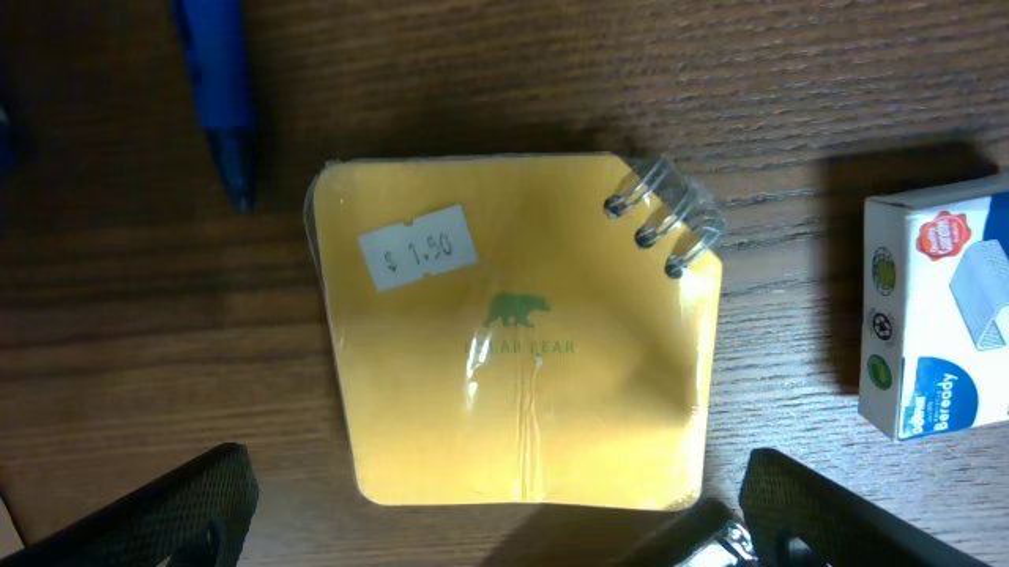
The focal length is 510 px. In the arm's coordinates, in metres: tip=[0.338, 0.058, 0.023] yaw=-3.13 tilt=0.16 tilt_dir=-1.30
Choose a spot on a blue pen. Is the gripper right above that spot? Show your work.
Blue pen: at (218, 57)
Spot straight below the gripper: (503, 418)
Error right in the image ≈ -0.055 m
Error up in the image ≈ 0.075 m
Image right, in the arm's axes = (cos(yaw), sin(yaw)) = (cos(-3.13), sin(-3.13)) = (-1.000, -0.012)
Image up, in the arm's axes = (-sin(yaw), cos(yaw)) = (0.012, -1.000)
Move = error right · image right + error up · image up = -0.055 · (-1.000, -0.012) + 0.075 · (0.012, -1.000) = (0.056, -0.074) m
New position = tip + move = (0.338, 0.058) + (0.056, -0.074) = (0.394, -0.016) m
Length of the move = √(0.056² + (-0.074)²) = 0.093 m
Lined up (within 0.02 m)? 0.093 ≥ 0.02, so no
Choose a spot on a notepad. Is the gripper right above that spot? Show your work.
Notepad: at (524, 336)
Spot straight below the gripper: (503, 418)
Error right in the image ≈ 0.004 m
Error up in the image ≈ 0.020 m
Image right, in the arm's axes = (cos(yaw), sin(yaw)) = (cos(-3.13), sin(-3.13)) = (-1.000, -0.012)
Image up, in the arm's axes = (-sin(yaw), cos(yaw)) = (0.012, -1.000)
Move = error right · image right + error up · image up = 0.004 · (-1.000, -0.012) + 0.020 · (0.012, -1.000) = (-0.004, -0.020) m
New position = tip + move = (0.338, 0.058) + (-0.004, -0.020) = (0.334, 0.038) m
Length of the move = √((-0.004)² + (-0.020)²) = 0.02040 m
Lined up (within 0.02 m)? 0.02040 ≥ 0.02, so no
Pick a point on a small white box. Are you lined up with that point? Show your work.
Small white box: at (934, 385)
Spot straight below the gripper: (503, 418)
Error right in the image ≈ 0.087 m
Error up in the image ≈ 0.012 m
Image right, in the arm's axes = (cos(yaw), sin(yaw)) = (cos(-3.13), sin(-3.13)) = (-1.000, -0.012)
Image up, in the arm's axes = (-sin(yaw), cos(yaw)) = (0.012, -1.000)
Move = error right · image right + error up · image up = 0.087 · (-1.000, -0.012) + 0.012 · (0.012, -1.000) = (-0.087, -0.013) m
New position = tip + move = (0.338, 0.058) + (-0.087, -0.013) = (0.251, 0.045) m
Length of the move = √((-0.087)² + (-0.013)²) = 0.088 m
Lined up (within 0.02 m)? 0.088 ≥ 0.02, so no
